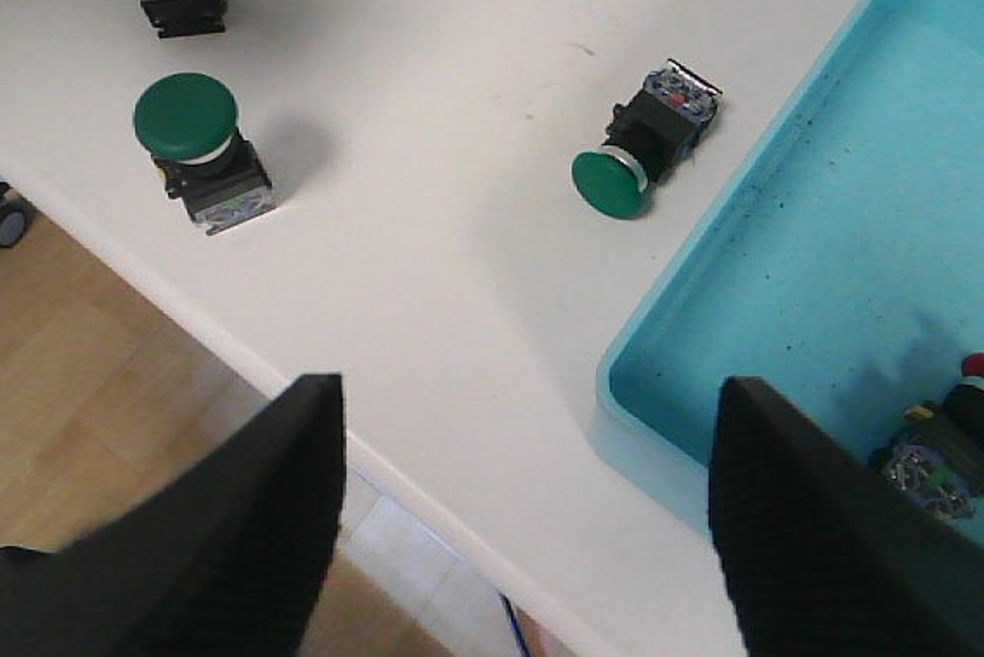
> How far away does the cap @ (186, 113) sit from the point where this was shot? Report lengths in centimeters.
Its depth is about 32.5 cm.
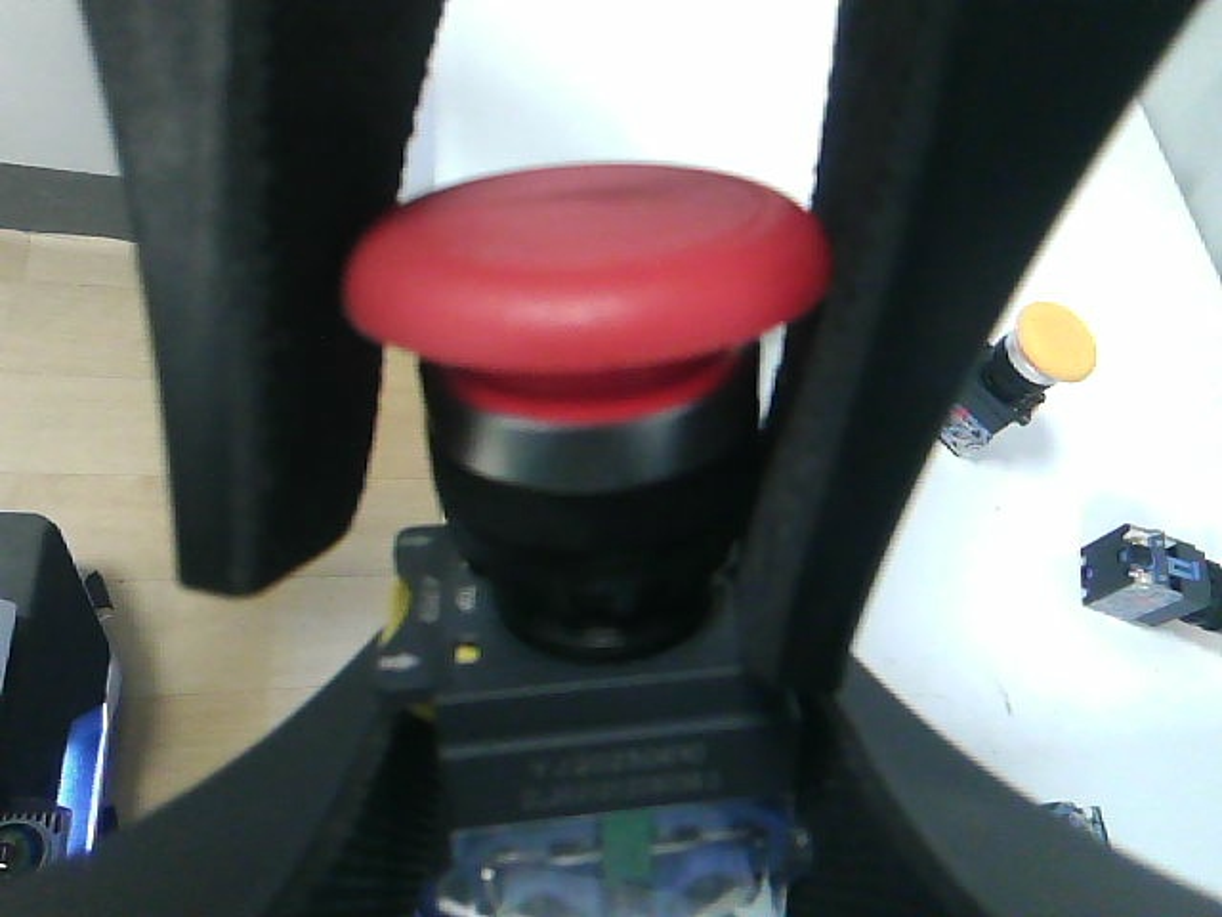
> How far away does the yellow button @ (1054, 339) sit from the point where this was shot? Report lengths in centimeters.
Its depth is about 39.7 cm.
